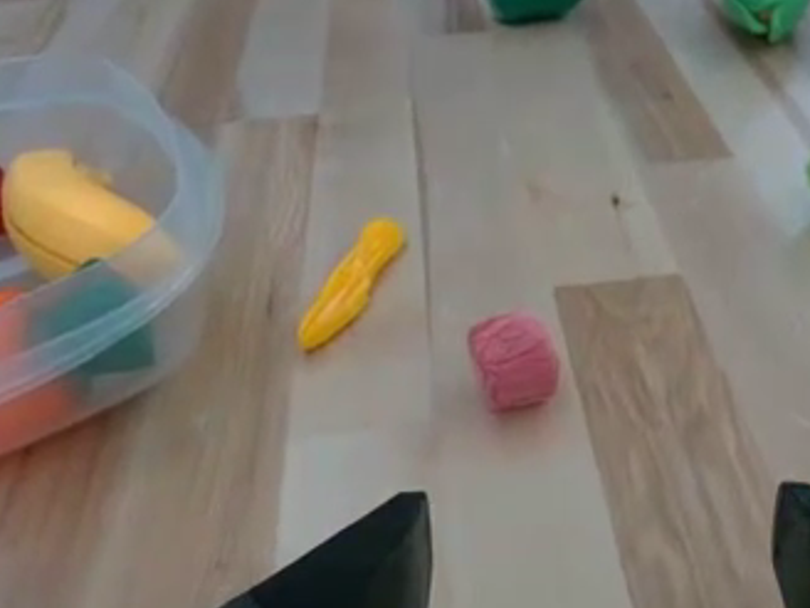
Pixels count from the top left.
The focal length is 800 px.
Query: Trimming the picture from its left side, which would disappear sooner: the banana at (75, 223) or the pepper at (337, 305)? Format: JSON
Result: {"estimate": "the banana"}
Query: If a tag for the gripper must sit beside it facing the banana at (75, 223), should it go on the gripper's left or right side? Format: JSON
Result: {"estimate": "left"}
